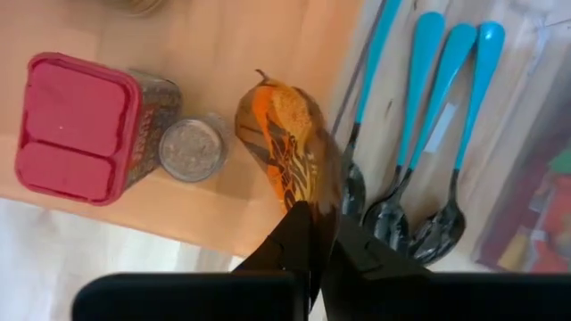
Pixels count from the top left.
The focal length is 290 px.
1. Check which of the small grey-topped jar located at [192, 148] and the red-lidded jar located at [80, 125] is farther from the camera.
small grey-topped jar
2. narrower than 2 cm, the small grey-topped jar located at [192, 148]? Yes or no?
No
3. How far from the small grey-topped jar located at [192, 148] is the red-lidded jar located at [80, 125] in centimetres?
5.2
